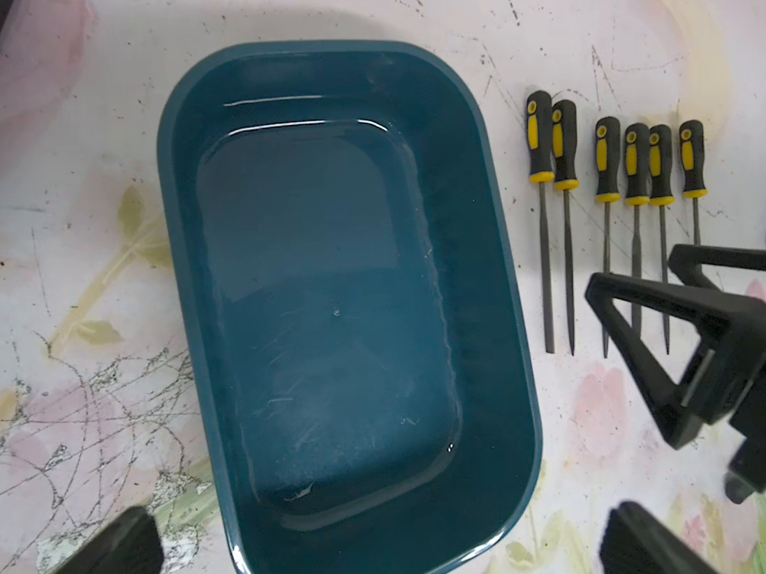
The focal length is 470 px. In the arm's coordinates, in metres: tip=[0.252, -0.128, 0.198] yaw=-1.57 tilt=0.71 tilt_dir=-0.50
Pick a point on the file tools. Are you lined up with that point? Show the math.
File tools: pixel (605, 160)
Spot straight below the gripper: (260, 409)
Error right in the image ≈ 0.255 m
Error up in the image ≈ 0.162 m
Image right, in the arm's axes = (cos(yaw), sin(yaw)) = (cos(-1.57), sin(-1.57)) = (0.001, -1.000)
Image up, in the arm's axes = (-sin(yaw), cos(yaw)) = (1.000, 0.001)
Move = error right × image right + error up × image up = 0.255 × (0.001, -1.000) + 0.162 × (1.000, 0.001) = (0.162, -0.255) m
Target = tip + move = (0.252, -0.128) + (0.162, -0.255) = (0.414, -0.383) m
Distance to move = √(0.162² + (-0.255)²) = 0.302 m
Lined up (within 0.02 m)? 0.302 ≥ 0.02, so no
